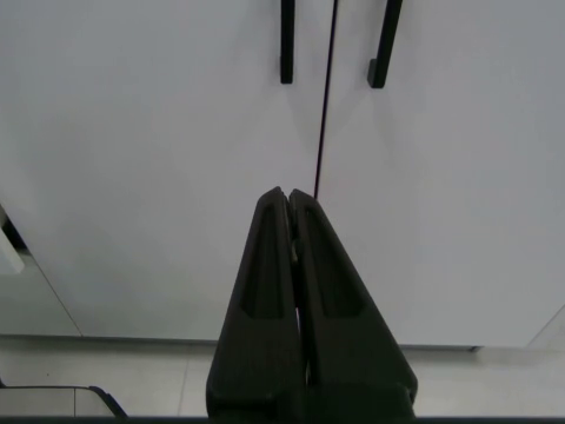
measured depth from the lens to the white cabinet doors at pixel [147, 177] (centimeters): 40
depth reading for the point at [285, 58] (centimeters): 30
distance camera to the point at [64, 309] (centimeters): 58
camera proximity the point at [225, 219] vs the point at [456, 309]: point at [225, 219]
